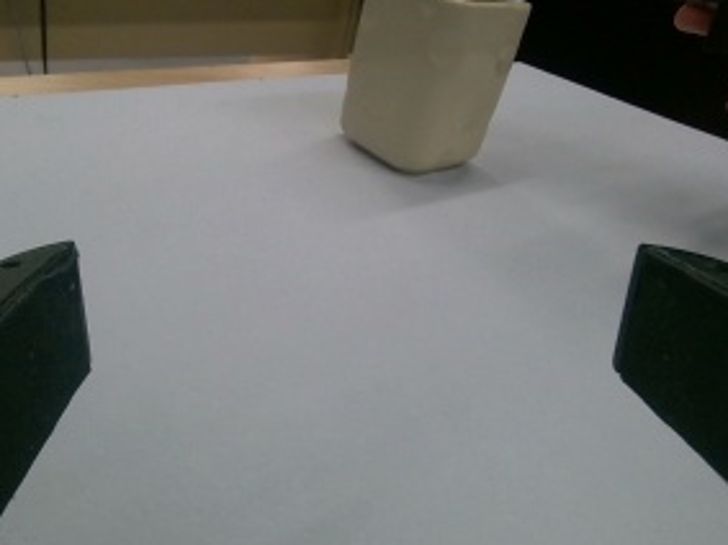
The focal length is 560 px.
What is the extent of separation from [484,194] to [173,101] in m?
0.23

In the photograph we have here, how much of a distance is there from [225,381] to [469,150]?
25.7 centimetres

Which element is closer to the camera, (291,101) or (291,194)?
(291,194)

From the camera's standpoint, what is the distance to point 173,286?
228 millimetres

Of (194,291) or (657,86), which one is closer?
(194,291)

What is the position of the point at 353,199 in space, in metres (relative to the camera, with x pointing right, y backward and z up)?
(-0.007, -0.328, 0.043)

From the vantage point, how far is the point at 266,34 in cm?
176.3

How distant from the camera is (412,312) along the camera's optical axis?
25.4 centimetres

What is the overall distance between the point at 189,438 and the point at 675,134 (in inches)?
22.45

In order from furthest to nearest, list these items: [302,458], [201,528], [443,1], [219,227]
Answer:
[443,1], [219,227], [302,458], [201,528]

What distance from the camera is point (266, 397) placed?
194 millimetres

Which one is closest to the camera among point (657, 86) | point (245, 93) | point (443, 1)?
point (443, 1)

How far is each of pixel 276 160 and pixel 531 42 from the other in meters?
1.20

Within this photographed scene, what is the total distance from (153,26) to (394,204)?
1.49 metres

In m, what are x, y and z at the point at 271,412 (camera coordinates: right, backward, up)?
(-0.032, -0.189, -0.048)

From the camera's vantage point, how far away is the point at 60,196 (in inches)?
10.26

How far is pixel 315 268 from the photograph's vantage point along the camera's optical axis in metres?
0.26

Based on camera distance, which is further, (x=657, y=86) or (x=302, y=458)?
(x=657, y=86)

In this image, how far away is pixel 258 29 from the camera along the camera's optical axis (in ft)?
5.70

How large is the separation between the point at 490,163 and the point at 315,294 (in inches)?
8.96

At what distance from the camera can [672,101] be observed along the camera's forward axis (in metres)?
1.13

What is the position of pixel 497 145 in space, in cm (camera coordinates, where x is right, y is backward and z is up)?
(10.4, -45.8, 10.2)

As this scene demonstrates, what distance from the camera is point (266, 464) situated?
6.82 inches
